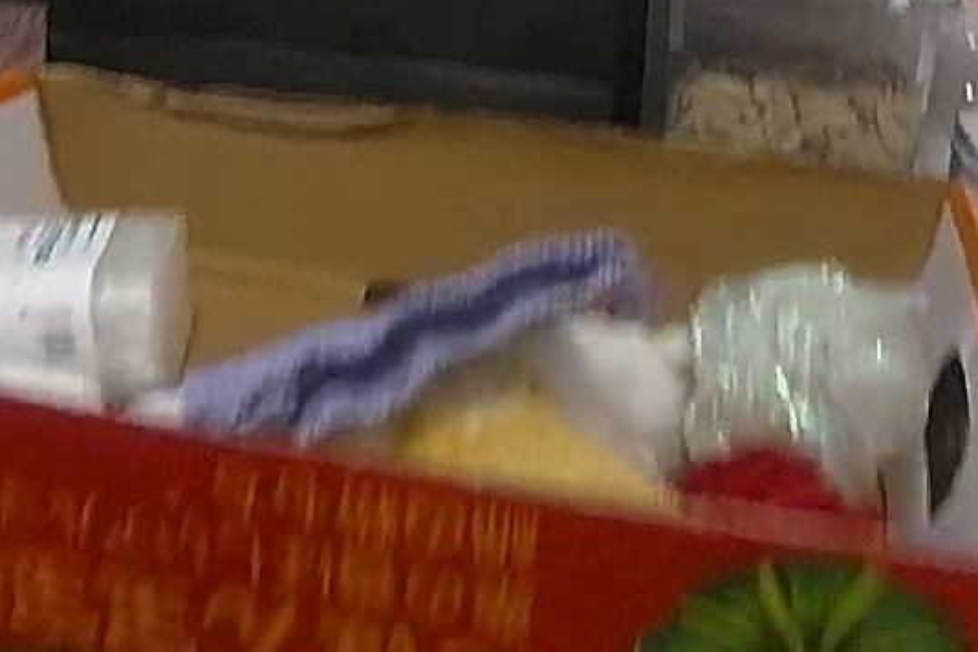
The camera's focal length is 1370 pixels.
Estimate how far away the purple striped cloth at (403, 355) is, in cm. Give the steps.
Real span ≈ 2.1 cm
Endpoints: (379, 294), (421, 400)
Apparent span = √((421 − 379)² + (400 − 294)²) = 114 px
Distance = focal length × real span / apparent span = 1370 × 2.1 / 114 = 25.2 cm
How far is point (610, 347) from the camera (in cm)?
32.9
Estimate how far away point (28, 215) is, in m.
0.467
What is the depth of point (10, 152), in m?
0.455
